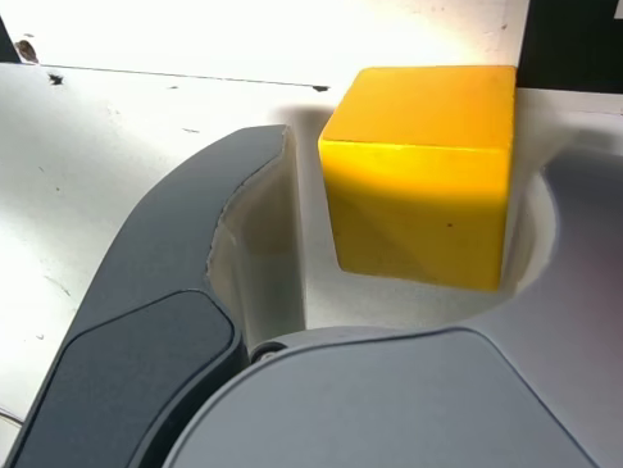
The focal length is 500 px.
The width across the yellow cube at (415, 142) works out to 3.8 centimeters.
